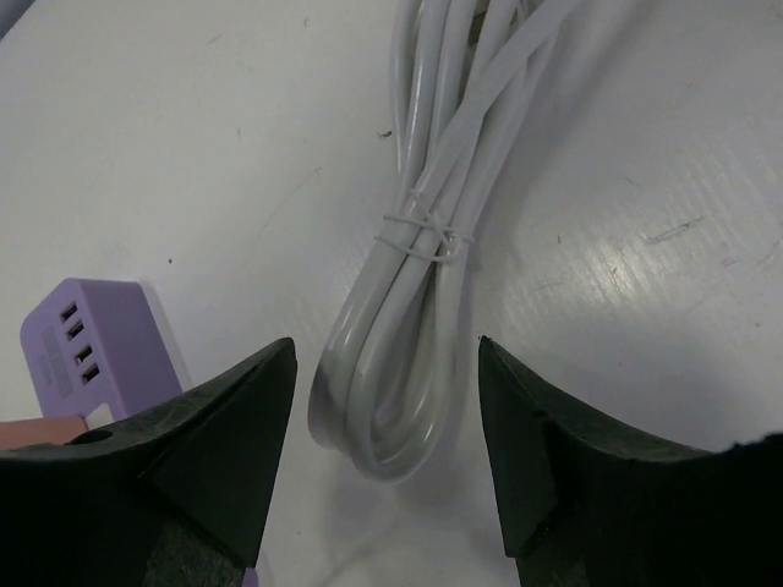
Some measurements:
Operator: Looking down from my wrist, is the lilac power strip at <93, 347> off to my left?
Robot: yep
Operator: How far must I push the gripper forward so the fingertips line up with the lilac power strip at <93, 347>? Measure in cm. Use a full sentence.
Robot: Only counting the approach direction, the lilac power strip at <93, 347> is forward of the fingertip plane by 2.8 cm.
